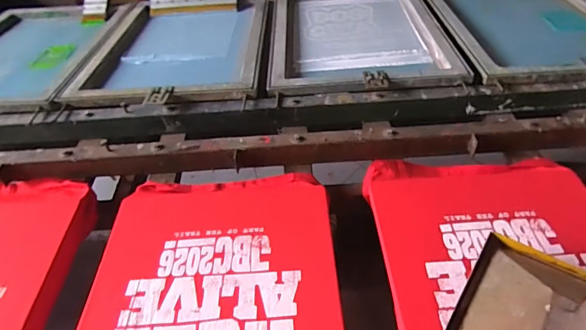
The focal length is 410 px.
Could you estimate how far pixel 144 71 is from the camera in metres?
1.06

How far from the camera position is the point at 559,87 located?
0.91 metres

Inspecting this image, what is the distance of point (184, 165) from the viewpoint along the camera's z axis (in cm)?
86.0

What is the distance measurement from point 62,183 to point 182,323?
440mm

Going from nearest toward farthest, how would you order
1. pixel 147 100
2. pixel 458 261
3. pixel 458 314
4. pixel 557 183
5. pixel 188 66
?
pixel 458 314
pixel 458 261
pixel 557 183
pixel 147 100
pixel 188 66

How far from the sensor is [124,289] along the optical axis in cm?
65.8

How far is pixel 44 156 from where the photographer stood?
32.63 inches

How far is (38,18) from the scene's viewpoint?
1329 mm

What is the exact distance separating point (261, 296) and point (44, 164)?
21.22 inches

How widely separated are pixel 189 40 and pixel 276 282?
809mm

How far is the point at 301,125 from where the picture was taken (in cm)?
93.7

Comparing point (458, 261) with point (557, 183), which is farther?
point (557, 183)

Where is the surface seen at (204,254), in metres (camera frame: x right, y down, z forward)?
(-0.151, 0.153, 0.702)

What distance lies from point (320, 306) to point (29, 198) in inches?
25.22

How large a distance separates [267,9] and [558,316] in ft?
3.58

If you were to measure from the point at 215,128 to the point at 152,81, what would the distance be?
246 millimetres

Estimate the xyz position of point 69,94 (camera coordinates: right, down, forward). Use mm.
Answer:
(-507, -159, 930)

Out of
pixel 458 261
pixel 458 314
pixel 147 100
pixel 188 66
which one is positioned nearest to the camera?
pixel 458 314

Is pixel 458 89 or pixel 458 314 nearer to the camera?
pixel 458 314

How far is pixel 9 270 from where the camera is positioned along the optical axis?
26.83 inches

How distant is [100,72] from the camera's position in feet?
3.40

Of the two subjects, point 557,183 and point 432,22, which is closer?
point 557,183

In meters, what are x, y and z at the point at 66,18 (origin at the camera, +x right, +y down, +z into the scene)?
(-0.728, -0.469, 1.323)
